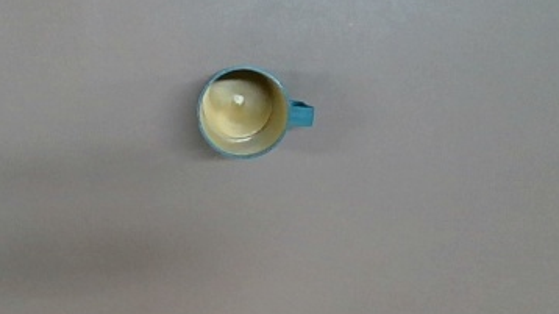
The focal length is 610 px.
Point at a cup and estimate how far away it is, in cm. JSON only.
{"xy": [249, 111], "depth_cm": 61.5}
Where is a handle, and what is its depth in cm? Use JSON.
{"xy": [300, 114], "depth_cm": 59.5}
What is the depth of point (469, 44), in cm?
60.3
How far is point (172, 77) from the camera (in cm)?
62.0
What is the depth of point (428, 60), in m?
0.608
